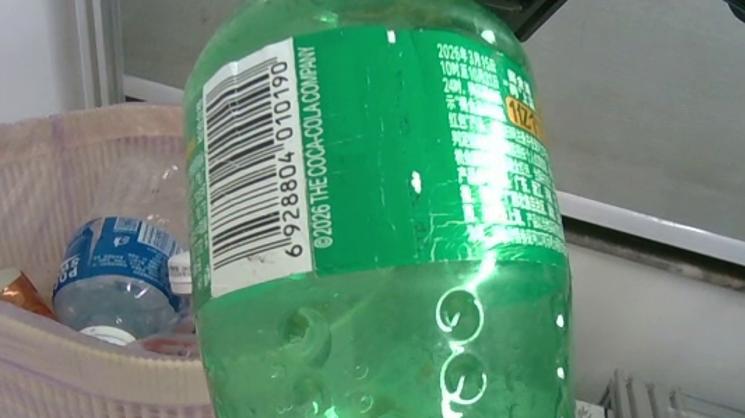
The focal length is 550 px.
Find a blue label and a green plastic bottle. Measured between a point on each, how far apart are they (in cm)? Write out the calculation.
Blue label: at (105, 270), depth: about 28.8 cm
Green plastic bottle: at (393, 297), depth: about 6.8 cm
Gap across the image: about 16.0 cm
Depth gap = 28.8 - 6.8 = 22.0 cm
Straight-line distance = sqrt(gap across the image^2 + depth gap^2) = sqrt(16.0^2 + 22.0^2) = 27.2 cm
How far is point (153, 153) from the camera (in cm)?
41.1
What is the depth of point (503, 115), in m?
0.079
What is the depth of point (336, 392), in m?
0.067
